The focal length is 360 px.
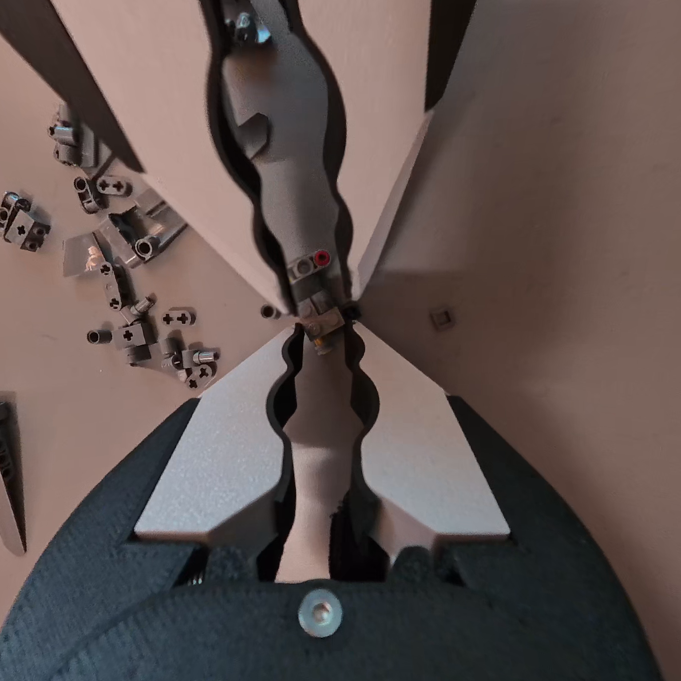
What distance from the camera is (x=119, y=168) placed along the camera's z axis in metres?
0.169

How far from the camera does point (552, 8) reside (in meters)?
0.146

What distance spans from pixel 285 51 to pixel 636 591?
0.268 m

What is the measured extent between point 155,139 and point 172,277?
97 millimetres

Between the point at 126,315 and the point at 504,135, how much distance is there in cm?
17.8

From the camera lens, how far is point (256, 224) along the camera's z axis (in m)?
0.101

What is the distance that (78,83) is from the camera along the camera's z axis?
71mm

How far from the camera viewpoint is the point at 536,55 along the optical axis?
0.147m

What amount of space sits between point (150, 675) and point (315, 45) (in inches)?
4.16

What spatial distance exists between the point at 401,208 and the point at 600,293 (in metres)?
0.085

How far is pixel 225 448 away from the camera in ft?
0.251

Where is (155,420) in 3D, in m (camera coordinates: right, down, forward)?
(-0.093, 0.041, 0.171)

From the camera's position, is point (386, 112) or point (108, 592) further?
point (386, 112)

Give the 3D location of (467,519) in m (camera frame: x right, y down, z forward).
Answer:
(0.023, 0.033, 0.064)

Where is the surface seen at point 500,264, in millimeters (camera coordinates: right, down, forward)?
(64, -29, 150)

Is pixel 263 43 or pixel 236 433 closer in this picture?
pixel 236 433

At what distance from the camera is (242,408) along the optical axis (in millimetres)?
88

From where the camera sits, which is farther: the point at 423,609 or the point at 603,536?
the point at 603,536

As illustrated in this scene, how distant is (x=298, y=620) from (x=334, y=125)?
10.0 cm

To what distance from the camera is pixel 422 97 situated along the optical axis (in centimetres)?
8.3

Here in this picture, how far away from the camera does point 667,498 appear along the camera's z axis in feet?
0.474

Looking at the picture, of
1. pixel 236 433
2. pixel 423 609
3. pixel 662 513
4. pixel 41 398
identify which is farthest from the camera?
pixel 41 398

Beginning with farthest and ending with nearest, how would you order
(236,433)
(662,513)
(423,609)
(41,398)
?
(41,398)
(662,513)
(236,433)
(423,609)
